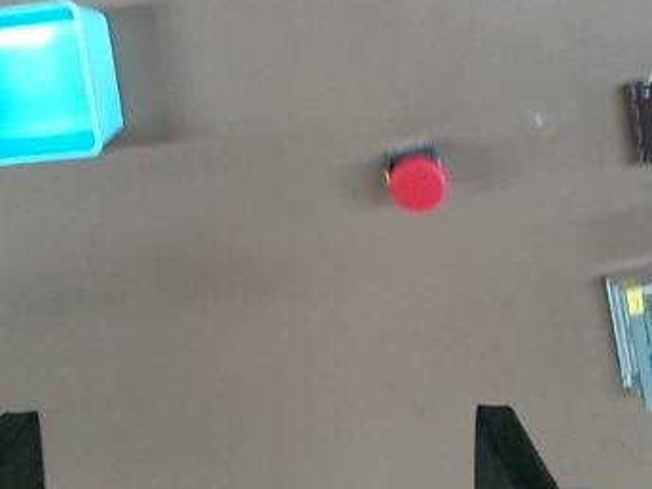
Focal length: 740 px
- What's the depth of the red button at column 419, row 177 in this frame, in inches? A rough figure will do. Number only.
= 20
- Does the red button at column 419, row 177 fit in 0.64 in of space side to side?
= No.
